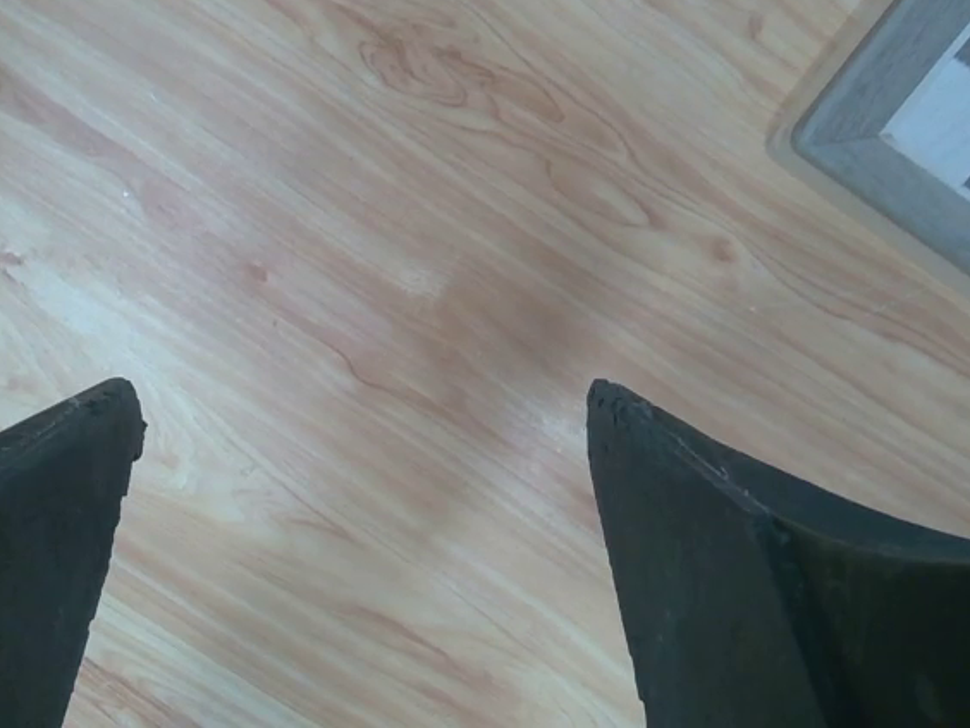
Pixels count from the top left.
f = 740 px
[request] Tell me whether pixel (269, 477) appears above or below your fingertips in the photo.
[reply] below
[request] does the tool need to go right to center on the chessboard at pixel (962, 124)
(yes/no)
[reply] yes
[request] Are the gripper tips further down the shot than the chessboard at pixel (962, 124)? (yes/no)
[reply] yes
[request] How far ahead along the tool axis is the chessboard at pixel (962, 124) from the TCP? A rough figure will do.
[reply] 13 centimetres
